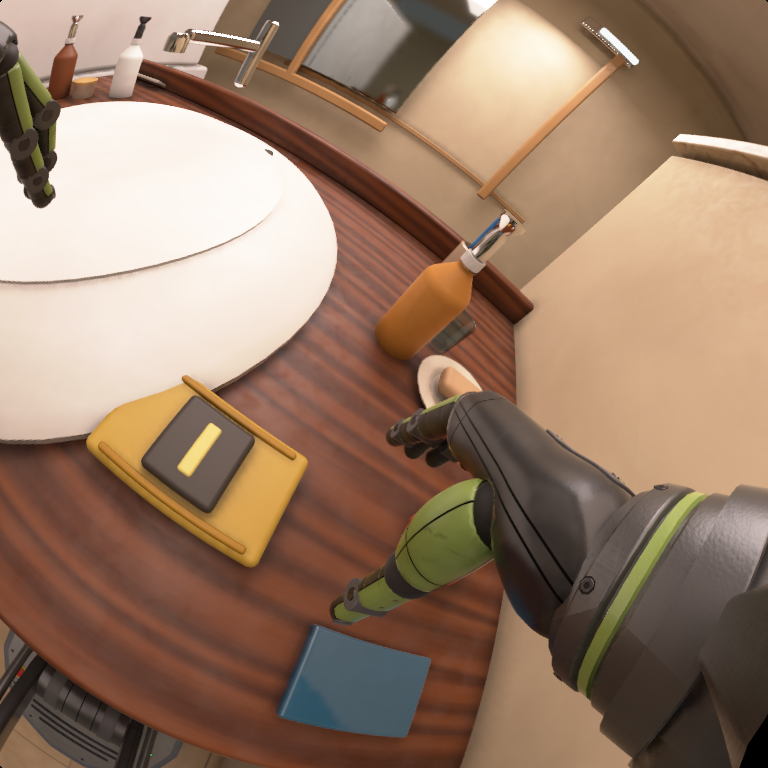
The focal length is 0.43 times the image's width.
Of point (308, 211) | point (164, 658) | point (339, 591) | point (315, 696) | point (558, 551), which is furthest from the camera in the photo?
point (308, 211)

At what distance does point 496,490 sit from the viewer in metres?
0.09

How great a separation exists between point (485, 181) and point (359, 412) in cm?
181.3

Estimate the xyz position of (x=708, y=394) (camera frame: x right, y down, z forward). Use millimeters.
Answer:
(398, 13, 259)

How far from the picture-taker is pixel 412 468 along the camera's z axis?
399 millimetres

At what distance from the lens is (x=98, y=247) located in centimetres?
21.7

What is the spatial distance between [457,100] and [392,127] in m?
0.42

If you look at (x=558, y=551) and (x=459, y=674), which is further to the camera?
(x=459, y=674)

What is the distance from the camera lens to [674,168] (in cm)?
47.3

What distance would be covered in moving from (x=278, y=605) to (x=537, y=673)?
298mm

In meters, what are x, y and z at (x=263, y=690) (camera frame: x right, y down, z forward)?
(-0.102, 0.260, 0.176)

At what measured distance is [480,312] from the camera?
76.9 centimetres

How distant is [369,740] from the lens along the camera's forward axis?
181mm

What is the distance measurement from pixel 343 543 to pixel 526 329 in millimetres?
703

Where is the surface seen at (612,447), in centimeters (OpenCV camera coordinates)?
(31.5, 8.7, 36.7)

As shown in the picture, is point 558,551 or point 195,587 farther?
point 195,587

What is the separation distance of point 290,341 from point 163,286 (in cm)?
17.2

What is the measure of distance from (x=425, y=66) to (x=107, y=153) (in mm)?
1725

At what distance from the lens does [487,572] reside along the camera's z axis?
1.228ft

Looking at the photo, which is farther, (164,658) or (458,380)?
(458,380)

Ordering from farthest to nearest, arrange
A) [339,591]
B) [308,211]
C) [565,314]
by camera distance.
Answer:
[565,314], [308,211], [339,591]

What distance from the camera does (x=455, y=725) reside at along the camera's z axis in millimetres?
223

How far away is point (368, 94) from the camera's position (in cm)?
132.4
